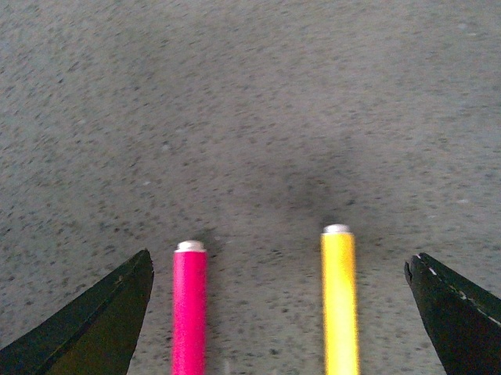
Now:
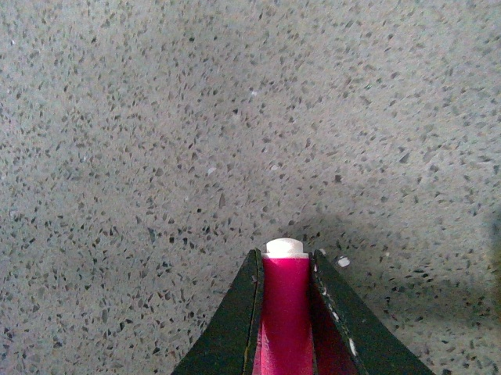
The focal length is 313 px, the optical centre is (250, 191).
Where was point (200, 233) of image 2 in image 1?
[136, 226]
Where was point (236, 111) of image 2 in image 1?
[164, 143]
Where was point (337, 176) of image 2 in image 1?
[228, 191]
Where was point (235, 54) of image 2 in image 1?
[166, 103]
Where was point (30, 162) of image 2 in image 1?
[6, 171]
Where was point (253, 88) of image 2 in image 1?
[177, 129]
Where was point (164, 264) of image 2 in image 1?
[109, 246]
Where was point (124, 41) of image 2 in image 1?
[85, 86]
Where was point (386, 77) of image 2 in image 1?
[264, 128]
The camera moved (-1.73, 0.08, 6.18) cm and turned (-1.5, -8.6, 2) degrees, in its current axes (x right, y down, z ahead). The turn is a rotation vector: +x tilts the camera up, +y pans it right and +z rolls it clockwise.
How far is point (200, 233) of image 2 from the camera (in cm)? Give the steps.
In image 1: (136, 226)
Lens distortion: small
Corrected for the turn = (136, 226) rotated by (1.5, 8.6, -2) degrees = (188, 219)
Shift in y = 219 - 233 = -14 px
Pixels from centre = 219 - 191 = 28 px
Depth = (focal length * move down - pixels from centre * move ahead) / shift = (313 * 0.08 - 28 * 6.18) / (-14) = (25.04 - 173.04) / (-14) = -148 / (-14) = 10.6 cm
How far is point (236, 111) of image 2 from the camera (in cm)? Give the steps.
In image 1: (164, 143)
Lens distortion: small
Corrected for the turn = (164, 143) rotated by (1.5, 8.6, -2) degrees = (211, 138)
Shift in y = 138 - 111 = 27 px
Pixels from centre = 138 - 191 = -53 px
Depth = (focal length * move down - pixels from centre * move ahead) / shift = (313 * 0.08 - (-53) * 6.18) / 27 = (25.04 - (-327.54)) / 27 = 352.58 / 27 = 13.1 cm
